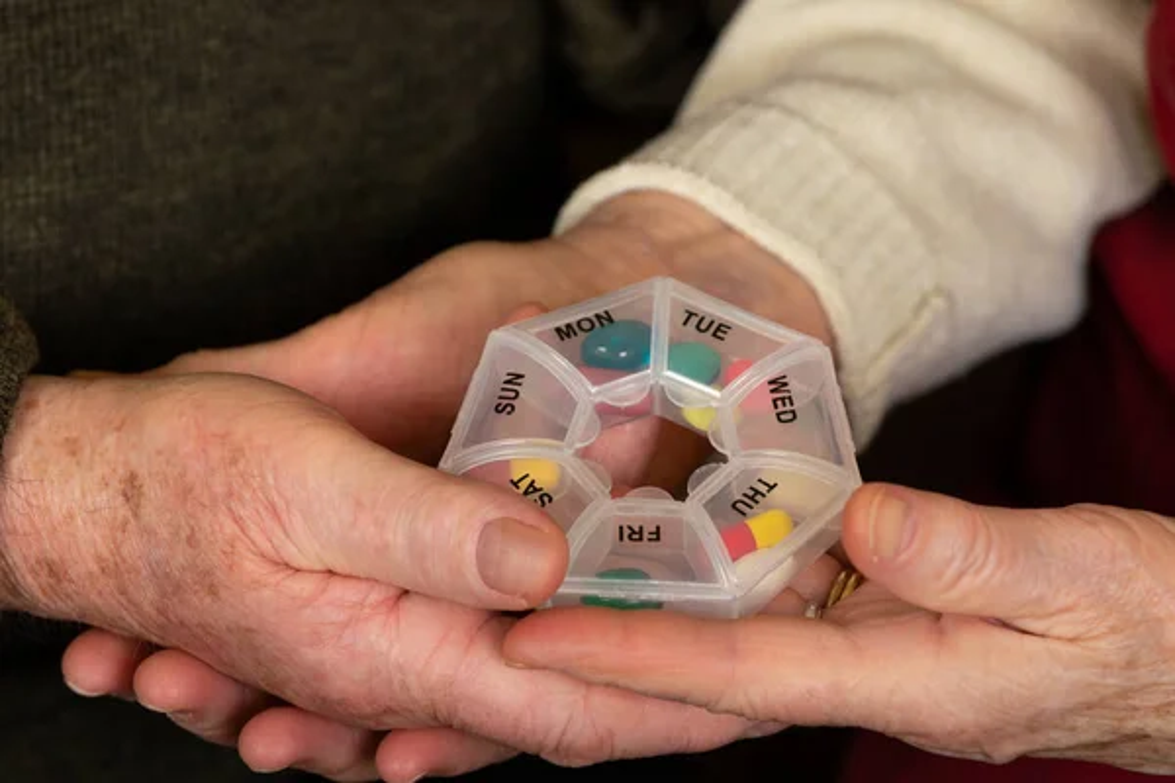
Input: please estimate depth for the green pill at <619, 601>
(in millimetres) Digits only.
Output: 434
Input: How far from the camera would you say the pill organizer is in millimetres? Digits only.
Output: 477
Input: How far would I have to move to get from the spot at pixel <968, 151> to the spot at pixel <721, 517> in a straight line in millimetres? Digits only.
Output: 172
Input: The green pill at <619, 601> from the spot at pixel <124, 116>, distance in millimetres? Digits only.
Output: 212
Input: I'm trying to tell which is farther from the camera, the spot at pixel <968, 151> or the spot at pixel <721, 517>.
Output: spot at pixel <968, 151>
Input: Estimate how far the spot at pixel <874, 253> lies from the pill organizer at <692, 392> in the physical scene. (in millimetres) Digits only.
Output: 94
